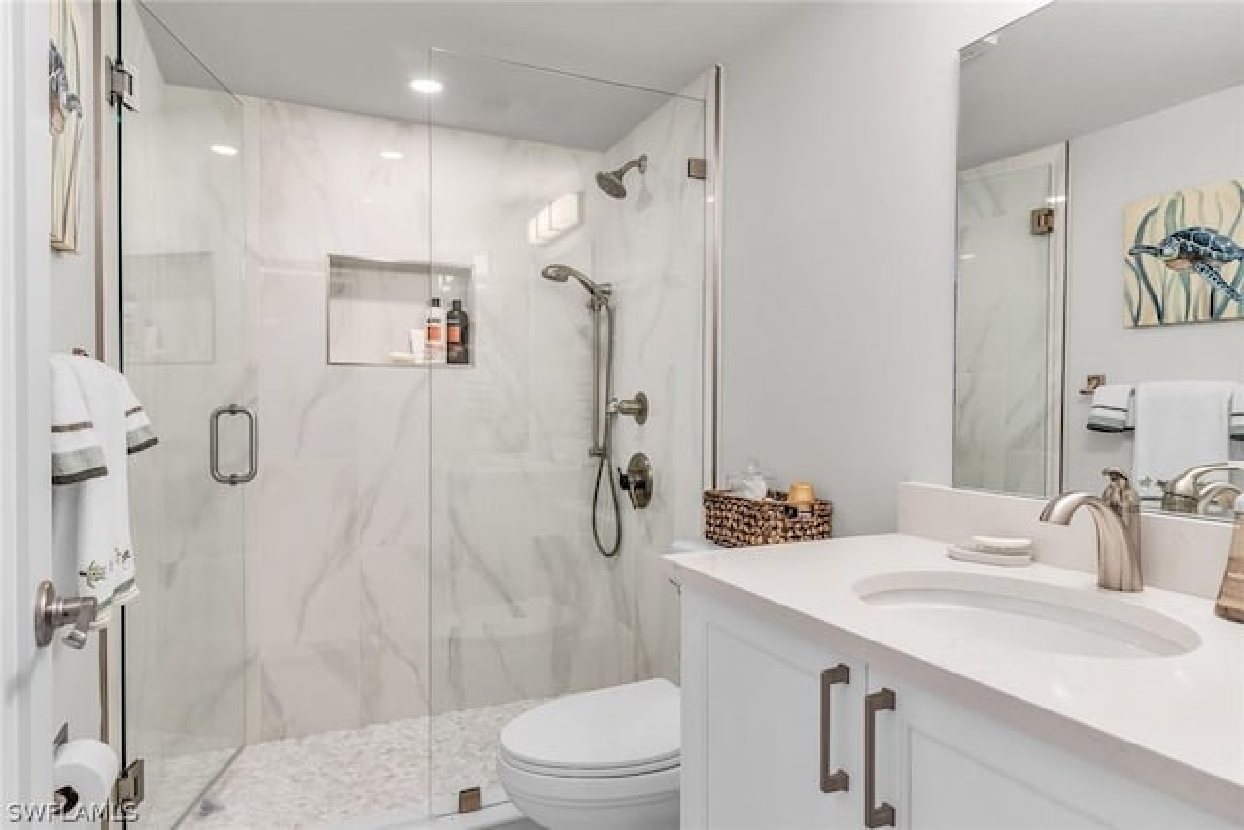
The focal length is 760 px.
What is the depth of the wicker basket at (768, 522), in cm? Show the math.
Endpoints: (703, 518), (832, 518)
True size ~ 34.1 cm
Size in pixels = 832 - 703 = 129 px
Distance from the camera = focal length * true size / size in pixels = 760 * 34.1 / 129 = 200.9 cm
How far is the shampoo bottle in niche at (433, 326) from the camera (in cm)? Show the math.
Endpoints: (435, 297), (435, 363)
True size ~ 21.0 cm
Size in pixels = 363 - 297 = 66 px
Distance from the camera = focal length * true size / size in pixels = 760 * 21.0 / 66 = 241.8 cm
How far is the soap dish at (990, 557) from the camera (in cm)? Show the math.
Endpoints: (947, 551), (1032, 562)
True size ~ 16.1 cm
Size in pixels = sqrt((1032 - 947)**2 + (562 - 551)**2) = 86 px
Distance from the camera = focal length * true size / size in pixels = 760 * 16.1 / 86 = 142.3 cm
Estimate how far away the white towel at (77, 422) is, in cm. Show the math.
Endpoints: (72, 356), (80, 483)
True size ~ 17.1 cm
Size in pixels = sqrt((80 - 72)**2 + (483 - 356)**2) = 127 px
Distance from the camera = focal length * true size / size in pixels = 760 * 17.1 / 127 = 102.3 cm
